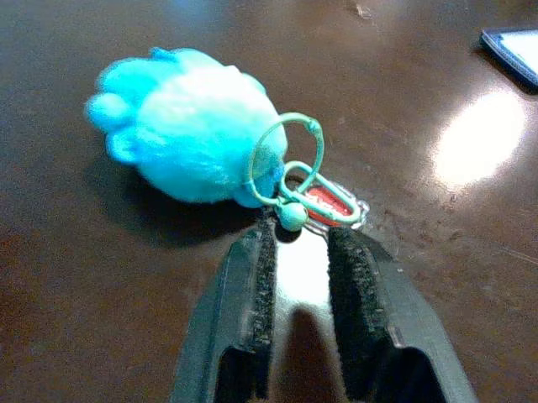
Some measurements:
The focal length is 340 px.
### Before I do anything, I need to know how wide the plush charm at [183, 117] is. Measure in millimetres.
~61 mm

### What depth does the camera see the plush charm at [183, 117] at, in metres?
~0.115 m

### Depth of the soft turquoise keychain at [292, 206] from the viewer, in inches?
~5.4 in

